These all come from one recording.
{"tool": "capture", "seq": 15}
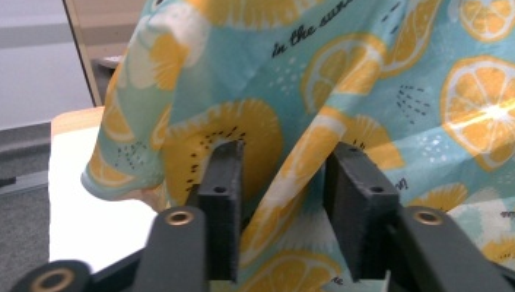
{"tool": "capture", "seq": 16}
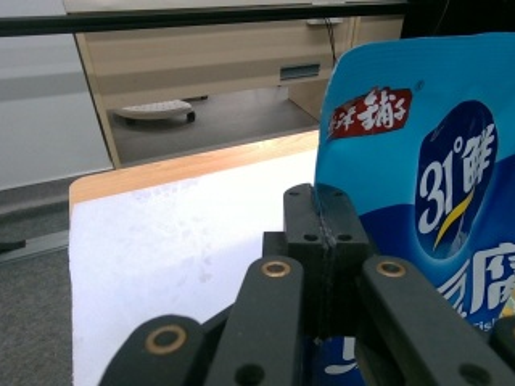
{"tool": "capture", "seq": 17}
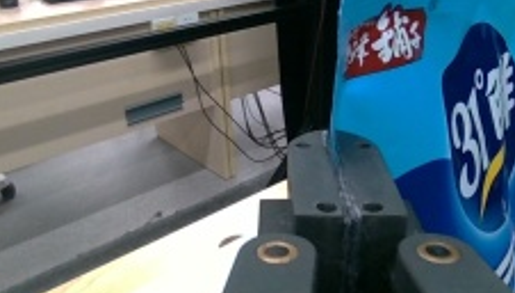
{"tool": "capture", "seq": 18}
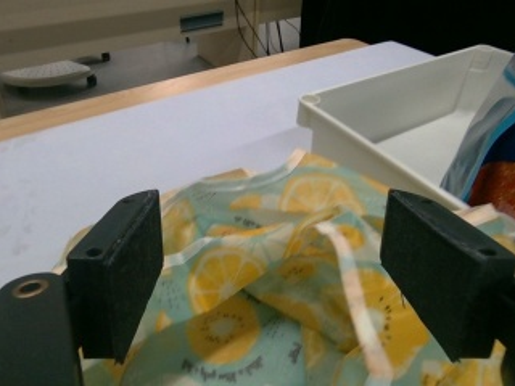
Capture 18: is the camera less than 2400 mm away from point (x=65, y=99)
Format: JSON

{"estimate": true}

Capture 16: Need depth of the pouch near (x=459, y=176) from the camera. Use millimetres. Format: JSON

{"estimate_mm": 146}

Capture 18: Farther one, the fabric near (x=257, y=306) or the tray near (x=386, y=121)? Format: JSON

{"estimate": "tray"}

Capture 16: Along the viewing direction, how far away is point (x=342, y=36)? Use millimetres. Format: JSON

{"estimate_mm": 1618}

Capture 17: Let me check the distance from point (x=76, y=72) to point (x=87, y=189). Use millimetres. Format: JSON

{"estimate_mm": 618}

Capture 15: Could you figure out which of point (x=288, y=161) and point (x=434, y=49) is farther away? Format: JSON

{"estimate": "point (x=434, y=49)"}

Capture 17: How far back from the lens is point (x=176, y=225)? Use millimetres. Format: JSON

{"estimate_mm": 1709}

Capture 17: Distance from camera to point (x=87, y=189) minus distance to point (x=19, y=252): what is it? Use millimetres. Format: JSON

{"estimate_mm": 335}

